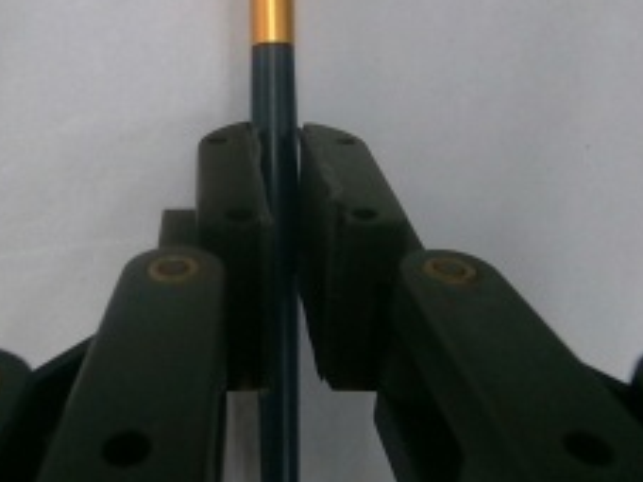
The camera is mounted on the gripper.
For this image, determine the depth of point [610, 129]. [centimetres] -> About 12.6 cm from the camera.
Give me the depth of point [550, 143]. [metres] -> Depth: 0.123 m.
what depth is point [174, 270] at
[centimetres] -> That's 7.9 cm.
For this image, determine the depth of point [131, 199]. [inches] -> I'd estimate 4.1 in.
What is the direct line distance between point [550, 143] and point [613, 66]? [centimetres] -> They're about 2.1 cm apart.
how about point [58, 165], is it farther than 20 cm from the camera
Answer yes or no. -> No
